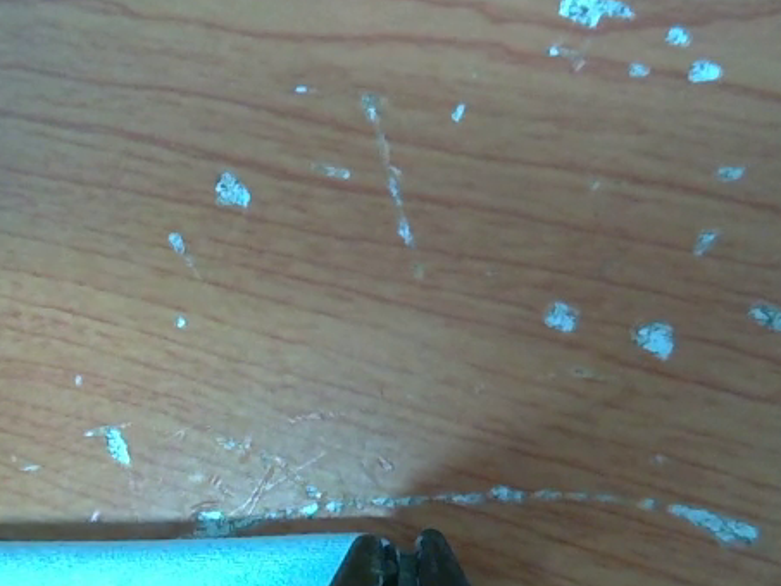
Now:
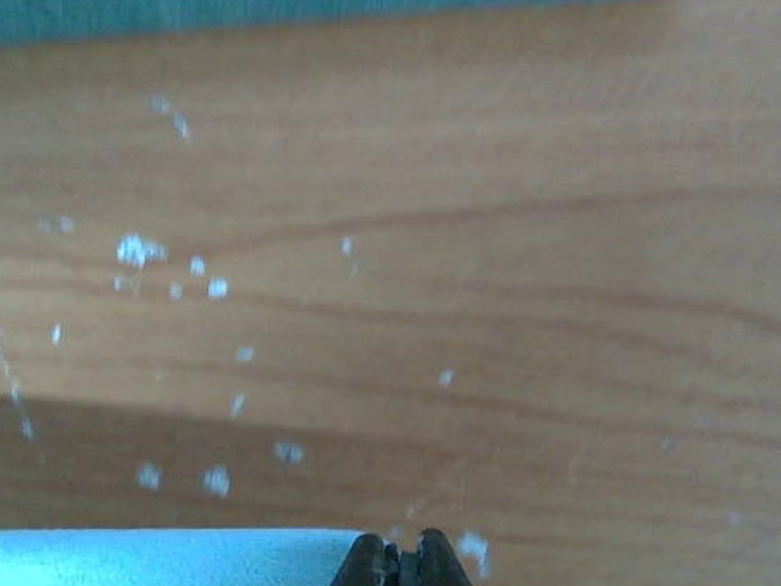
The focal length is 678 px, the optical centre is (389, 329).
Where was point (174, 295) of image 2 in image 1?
[636, 76]
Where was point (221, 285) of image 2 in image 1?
[710, 68]
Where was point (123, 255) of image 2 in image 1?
[567, 12]
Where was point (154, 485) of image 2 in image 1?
[566, 330]
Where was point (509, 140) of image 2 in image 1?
out of view
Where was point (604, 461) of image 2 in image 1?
out of view
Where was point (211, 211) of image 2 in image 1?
out of view
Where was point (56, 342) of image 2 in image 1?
[456, 123]
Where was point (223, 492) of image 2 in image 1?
[662, 355]
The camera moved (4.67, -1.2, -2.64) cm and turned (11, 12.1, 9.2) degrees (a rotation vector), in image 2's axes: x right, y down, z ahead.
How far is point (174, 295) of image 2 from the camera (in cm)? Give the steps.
Same point in image 1: (636, 76)
Lens distortion: small
Corrected for the turn = (636, 76) rotated by (-11, -12.1, -9.2) degrees = (446, 202)
Parallax in x = 446 - 174 = 272 px
Pixels from centre = 446 - 389 = 57 px
Depth = (focal length * move right - pixels from centre * move ahead) / parallax = (678 * 4.67 - 57 * (-2.64)) / 272 = (3166.26 - (-150.48)) / 272 = 3316.74 / 272 = 12.2 cm
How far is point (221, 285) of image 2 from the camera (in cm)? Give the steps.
Same point in image 1: (710, 68)
Lens distortion: small
Corrected for the turn = (710, 68) rotated by (-11, -12.1, -9.2) degrees = (507, 189)
Parallax in x = 507 - 221 = 286 px
Pixels from centre = 507 - 389 = 118 px
Depth = (focal length * move right - pixels from centre * move ahead) / parallax = (678 * 4.67 - 118 * (-2.64)) / 286 = (3166.26 - (-311.52)) / 286 = 3477.78 / 286 = 12.2 cm
